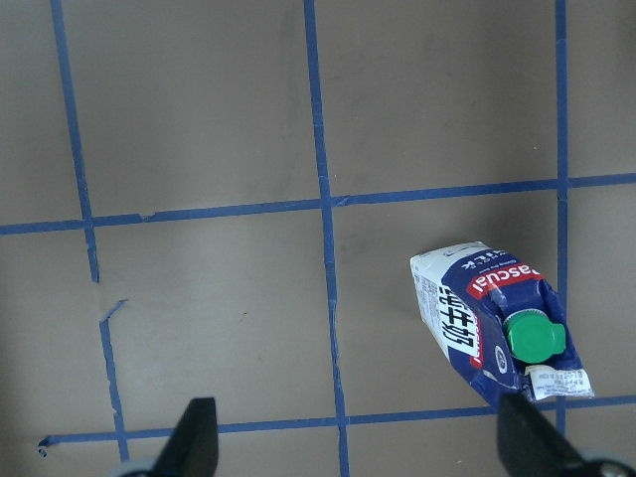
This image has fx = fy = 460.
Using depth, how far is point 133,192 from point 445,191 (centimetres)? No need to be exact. Roughly 32 centimeters
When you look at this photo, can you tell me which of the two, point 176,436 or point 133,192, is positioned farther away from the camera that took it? Point 133,192
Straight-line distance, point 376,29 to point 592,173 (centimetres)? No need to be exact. Roughly 26 centimeters
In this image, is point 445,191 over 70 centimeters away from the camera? No
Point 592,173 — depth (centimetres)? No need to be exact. Roughly 46 centimeters
